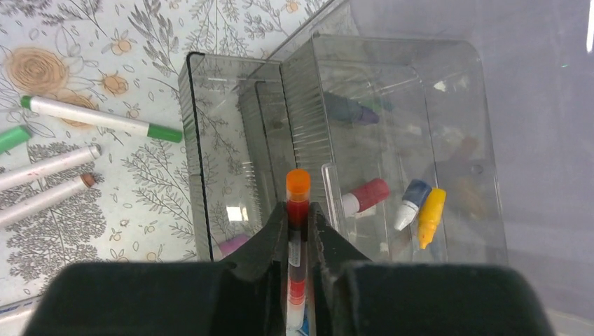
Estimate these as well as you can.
**Relative to the green marker at column 42, row 105, is steering to the left a move toward or away from it?**
Toward

**When adding a border on one side to centre the green-capped marker at column 15, row 136, which side is left without a border, left or right?**
Right

**Could the gripper sweep through the whole right half of the photo and hit the green marker at column 42, row 105?**
No

**If you pull the green-capped marker at column 15, row 136 toward the centre of the photo, on which side of it are you, right or left?**
Right

